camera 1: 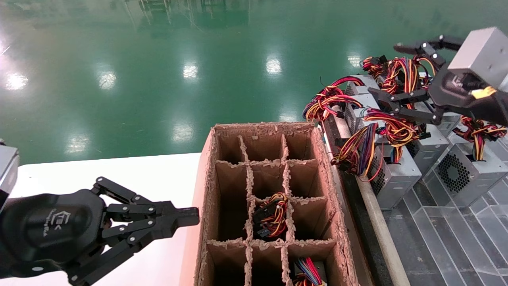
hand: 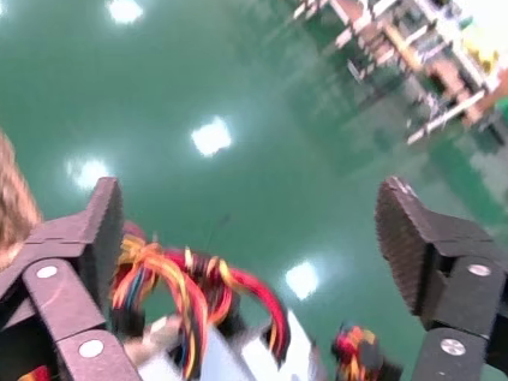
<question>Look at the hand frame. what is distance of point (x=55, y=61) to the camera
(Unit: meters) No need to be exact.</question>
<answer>2.1 m</answer>
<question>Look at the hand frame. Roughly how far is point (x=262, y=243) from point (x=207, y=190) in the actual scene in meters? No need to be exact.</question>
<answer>0.4 m</answer>
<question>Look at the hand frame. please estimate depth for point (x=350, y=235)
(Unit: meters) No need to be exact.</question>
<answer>3.0 m</answer>
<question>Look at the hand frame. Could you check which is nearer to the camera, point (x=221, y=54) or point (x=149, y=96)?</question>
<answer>point (x=149, y=96)</answer>
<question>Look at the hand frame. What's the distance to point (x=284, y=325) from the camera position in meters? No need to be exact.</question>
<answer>0.4 m</answer>
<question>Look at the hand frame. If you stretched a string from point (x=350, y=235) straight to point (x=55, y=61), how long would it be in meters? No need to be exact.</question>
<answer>1.8 m</answer>
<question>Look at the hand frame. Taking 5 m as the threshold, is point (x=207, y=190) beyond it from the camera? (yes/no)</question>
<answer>no</answer>
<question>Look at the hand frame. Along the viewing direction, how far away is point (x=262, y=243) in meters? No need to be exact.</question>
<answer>2.4 m</answer>
